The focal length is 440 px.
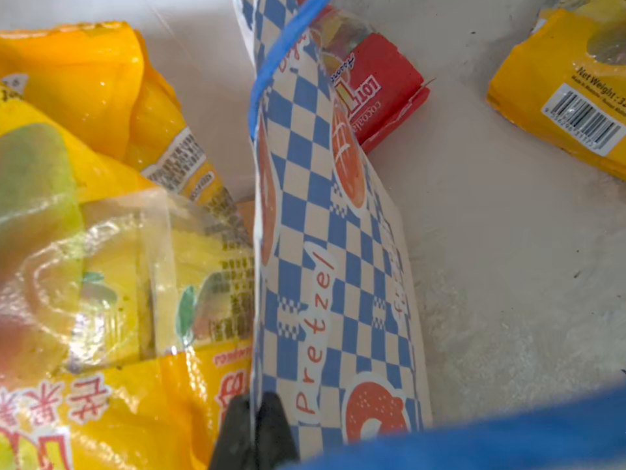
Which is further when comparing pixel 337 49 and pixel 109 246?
pixel 337 49

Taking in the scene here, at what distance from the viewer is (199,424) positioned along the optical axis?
0.428 feet

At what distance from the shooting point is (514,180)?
35.4cm

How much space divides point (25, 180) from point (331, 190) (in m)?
0.099

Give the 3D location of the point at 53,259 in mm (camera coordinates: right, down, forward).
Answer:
(-72, 6, 115)

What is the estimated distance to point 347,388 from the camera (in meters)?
0.162

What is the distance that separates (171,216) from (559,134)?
0.294 meters

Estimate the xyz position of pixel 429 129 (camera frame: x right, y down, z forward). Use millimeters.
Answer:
(97, -87, 387)

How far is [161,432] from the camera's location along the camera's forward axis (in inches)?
5.07

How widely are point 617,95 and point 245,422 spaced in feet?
1.054

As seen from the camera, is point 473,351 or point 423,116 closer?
point 473,351

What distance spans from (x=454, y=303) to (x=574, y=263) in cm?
8.1

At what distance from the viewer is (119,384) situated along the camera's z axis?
125 millimetres

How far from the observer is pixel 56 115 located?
124 mm

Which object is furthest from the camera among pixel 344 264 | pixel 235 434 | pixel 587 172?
pixel 587 172

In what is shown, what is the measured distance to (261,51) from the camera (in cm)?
12.1

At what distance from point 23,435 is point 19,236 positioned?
0.052m

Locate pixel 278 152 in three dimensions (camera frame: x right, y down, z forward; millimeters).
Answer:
(-11, -23, 128)

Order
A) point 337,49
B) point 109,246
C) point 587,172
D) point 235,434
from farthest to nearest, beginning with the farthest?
point 337,49 > point 587,172 > point 109,246 > point 235,434

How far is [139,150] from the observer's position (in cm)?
13.4

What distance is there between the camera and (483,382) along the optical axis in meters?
0.320

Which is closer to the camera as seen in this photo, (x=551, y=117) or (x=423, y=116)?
(x=551, y=117)

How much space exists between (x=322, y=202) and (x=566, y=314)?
0.234 meters
